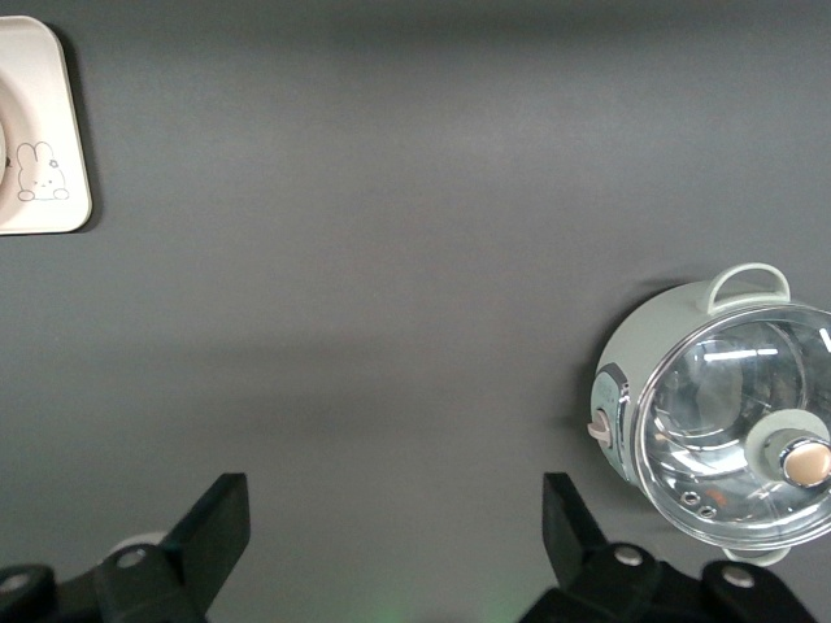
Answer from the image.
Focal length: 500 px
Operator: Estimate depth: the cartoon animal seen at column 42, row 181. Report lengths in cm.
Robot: 56.1 cm
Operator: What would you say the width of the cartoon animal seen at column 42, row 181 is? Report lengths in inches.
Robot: 1.8 in
